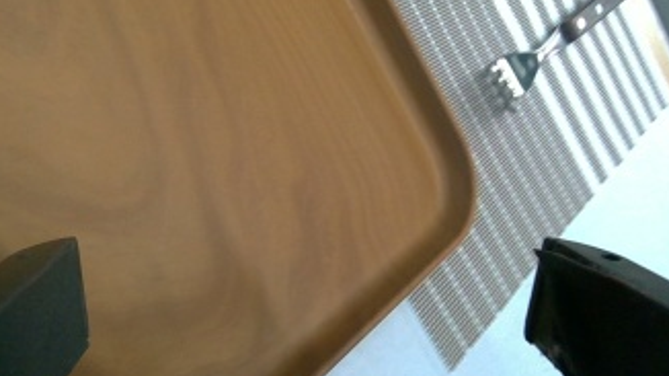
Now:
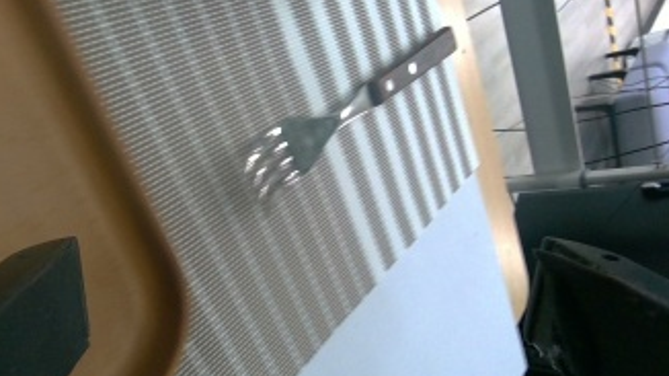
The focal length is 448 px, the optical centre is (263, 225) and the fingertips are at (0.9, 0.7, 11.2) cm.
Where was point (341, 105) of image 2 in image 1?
[540, 45]
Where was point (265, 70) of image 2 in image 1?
[483, 20]
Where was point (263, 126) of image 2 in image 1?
[488, 61]
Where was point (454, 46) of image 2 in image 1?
out of view
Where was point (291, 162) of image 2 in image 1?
[510, 88]
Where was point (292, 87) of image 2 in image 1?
[502, 32]
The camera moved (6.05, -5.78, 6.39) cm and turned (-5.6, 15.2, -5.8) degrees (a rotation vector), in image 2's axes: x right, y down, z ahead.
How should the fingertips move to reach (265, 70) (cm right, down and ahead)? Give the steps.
Match in image 1: (483, 20)
Lens distortion: small
Corrected for the turn = (483, 20) rotated by (5.6, -15.2, 5.8) degrees = (376, 4)
Shift in x = 376 − 265 = 111 px
Pixels from centre = 376 − 263 = 113 px
Depth = (focal length × move right − pixels from centre × move ahead) / shift = (448 × 6.05 − 113 × 6.39) / 111 = (2710.4 − 722.07) / 111 = 1988.33 / 111 = 17.9 cm
Right of the camera = (x − centre x) × depth / focal length = (265 − 263) × 17.9 / 448 = 0.1 cm
Down from the camera = (y − centre y) × depth / focal length = (70 − 225) × 17.9 / 448 = -6.2 cm
From the fingertips = (right, down, depth) − fingertips = (0.1, -6.2, 17.9) − (0.9, 0.7, 11.2) = (-0.8, -6.9, 6.7) cm
If I closed now, would that point be between the fingertips? no
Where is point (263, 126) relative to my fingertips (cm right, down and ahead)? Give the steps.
Match in image 1: (488, 61)
Lens distortion: small
Corrected for the turn = (488, 61) rotated by (5.6, -15.2, 5.8) degrees = (375, 45)
Shift in x = 375 − 263 = 112 px
Pixels from centre = 375 − 263 = 112 px
Depth = (focal length × move right − pixels from centre × move ahead) / shift = (448 × 6.05 − 112 × 6.39) / 112 = (2710.4 − 715.68) / 112 = 1994.72 / 112 = 17.8 cm
Right of the camera = (x − centre x) × depth / focal length = (263 − 263) × 17.8 / 448 = 0.0 cm
Down from the camera = (y − centre y) × depth / focal length = (126 − 225) × 17.8 / 448 = -3.9 cm
From the fingertips = (right, down, depth) − fingertips = (0.0, -3.9, 17.8) − (0.9, 0.7, 11.2) = (-0.9, -4.6, 6.6) cm
If I closed now, would that point be between the fingertips? no
